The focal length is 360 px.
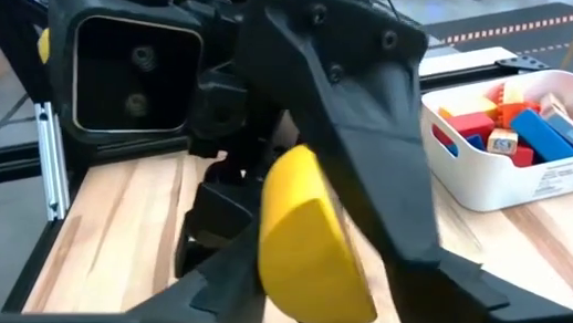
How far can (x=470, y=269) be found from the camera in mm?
71

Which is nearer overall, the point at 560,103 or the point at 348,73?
the point at 348,73

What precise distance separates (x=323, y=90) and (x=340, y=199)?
0.096 feet

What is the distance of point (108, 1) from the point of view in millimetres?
118

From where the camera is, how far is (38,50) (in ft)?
1.466

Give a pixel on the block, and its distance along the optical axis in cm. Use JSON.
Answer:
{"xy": [306, 237], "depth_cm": 7.7}

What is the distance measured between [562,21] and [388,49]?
13.629 feet

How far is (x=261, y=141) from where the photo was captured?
5.77 inches

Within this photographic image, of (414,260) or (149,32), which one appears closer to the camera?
(414,260)

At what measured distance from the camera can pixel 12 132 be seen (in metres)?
2.794

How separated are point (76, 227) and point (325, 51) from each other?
0.433 m

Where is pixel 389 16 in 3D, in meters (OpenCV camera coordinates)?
(0.032, -0.044, 0.110)

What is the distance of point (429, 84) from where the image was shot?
24.82 inches

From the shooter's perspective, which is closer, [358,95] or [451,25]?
[358,95]

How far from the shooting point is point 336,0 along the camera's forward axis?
10.4 cm

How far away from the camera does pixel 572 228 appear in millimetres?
345

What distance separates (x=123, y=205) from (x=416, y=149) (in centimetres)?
44.2

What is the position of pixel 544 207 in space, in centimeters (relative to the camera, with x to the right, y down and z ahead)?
(27.6, 4.9, 37.0)
